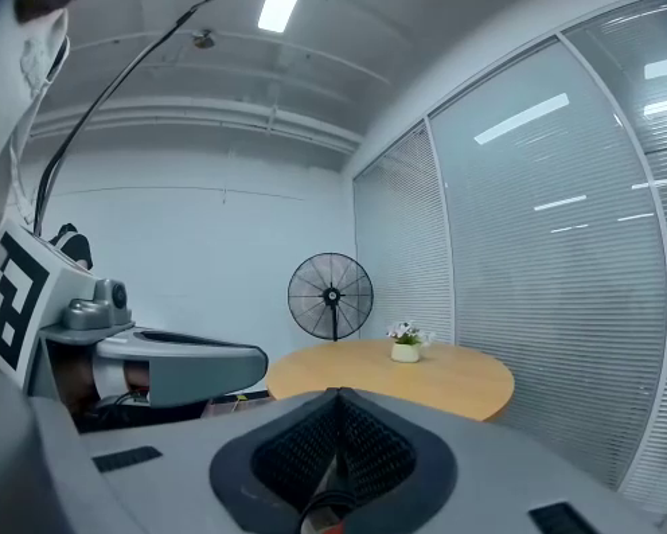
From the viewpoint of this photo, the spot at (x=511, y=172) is 82.0 centimeters away.
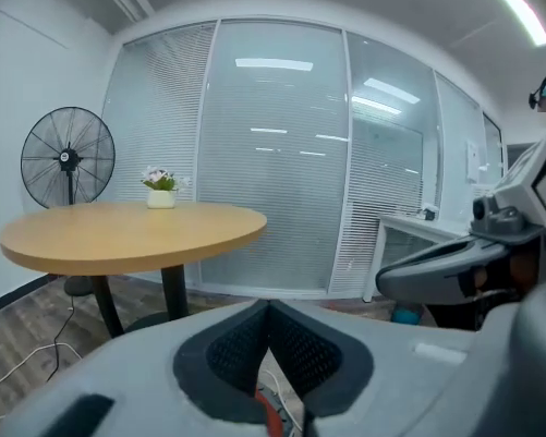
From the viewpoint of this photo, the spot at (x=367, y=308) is 114.0 centimeters away.
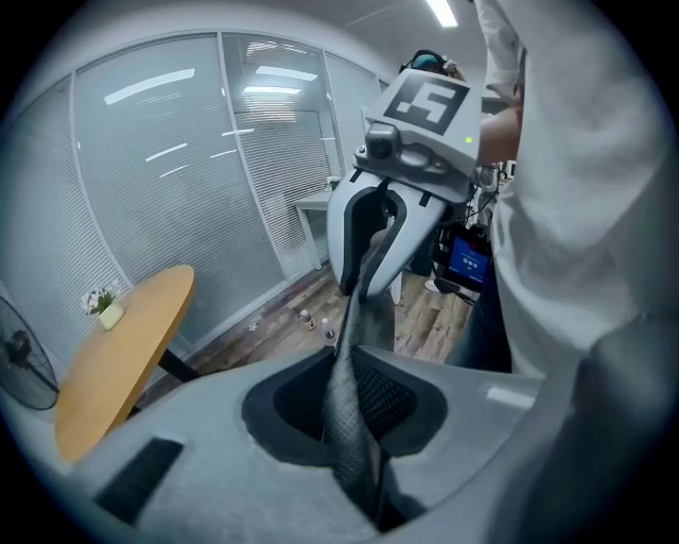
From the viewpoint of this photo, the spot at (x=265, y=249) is 131.8 centimeters away.
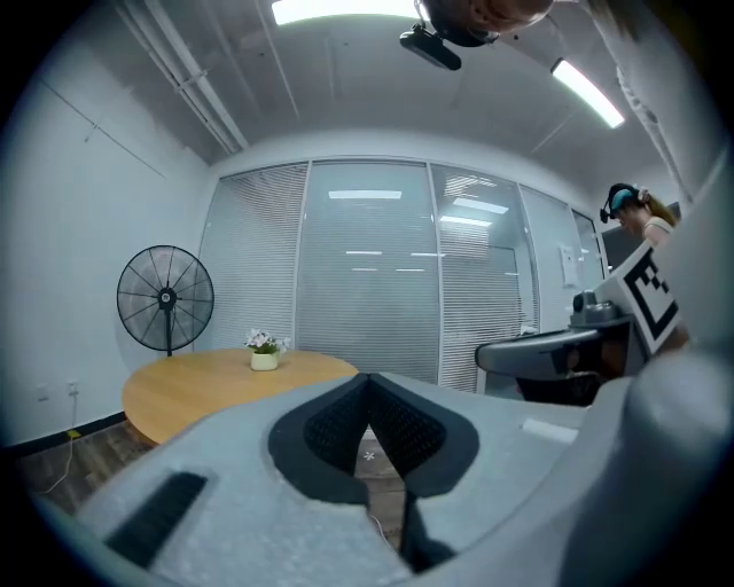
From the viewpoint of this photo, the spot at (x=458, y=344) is 122.4 centimeters away.
